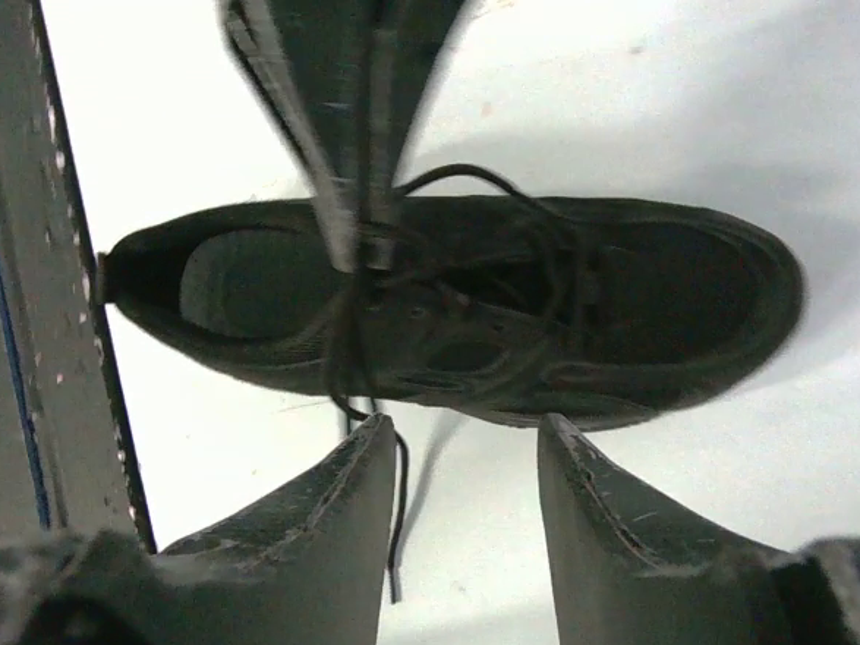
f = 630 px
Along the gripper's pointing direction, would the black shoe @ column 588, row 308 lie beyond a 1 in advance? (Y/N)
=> Y.
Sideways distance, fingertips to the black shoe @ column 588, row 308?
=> Right by 1.8 in.
